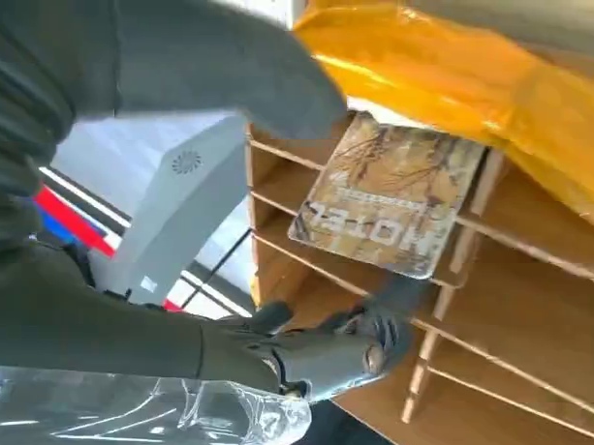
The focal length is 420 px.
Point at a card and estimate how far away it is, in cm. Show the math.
Location: (388, 193)
Edges: (324, 167), (454, 219)
Size in the image = √((454 - 324)² + (219 - 167)²) = 140 px
Real size ≈ 5.1 cm
Depth = focal length × real size / size in the image = 420 × 5.1 / 140 = 15.3 cm
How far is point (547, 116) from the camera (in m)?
0.12
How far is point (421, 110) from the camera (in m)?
0.14
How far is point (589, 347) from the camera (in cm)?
15.8
